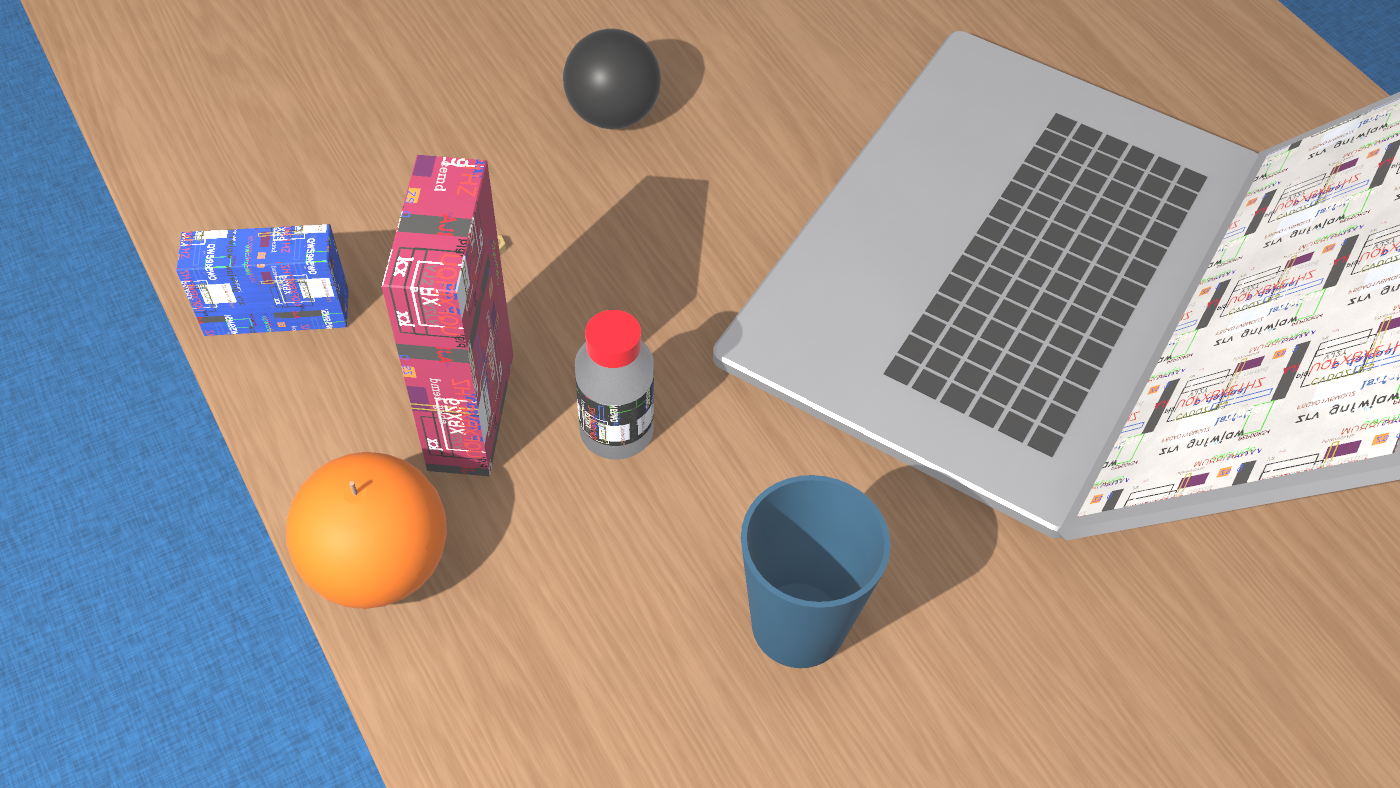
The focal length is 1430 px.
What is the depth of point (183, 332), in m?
0.882
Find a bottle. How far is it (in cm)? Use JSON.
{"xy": [615, 386], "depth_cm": 78.1}
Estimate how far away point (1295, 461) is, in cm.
68.9
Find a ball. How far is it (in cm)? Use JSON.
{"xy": [612, 78], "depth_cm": 93.8}
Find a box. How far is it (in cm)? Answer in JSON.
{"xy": [451, 313], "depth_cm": 70.2}
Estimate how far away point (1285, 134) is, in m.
1.007
